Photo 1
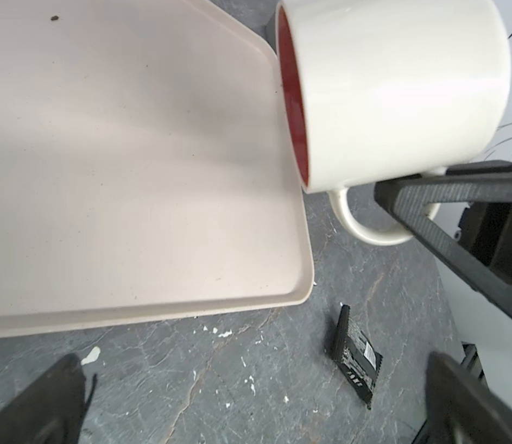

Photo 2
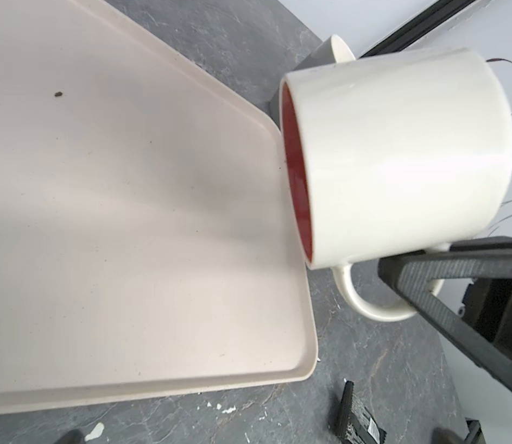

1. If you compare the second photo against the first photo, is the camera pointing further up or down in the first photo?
down
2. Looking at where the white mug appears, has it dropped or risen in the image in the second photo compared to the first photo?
dropped
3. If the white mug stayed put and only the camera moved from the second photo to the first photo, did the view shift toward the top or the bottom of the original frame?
the bottom
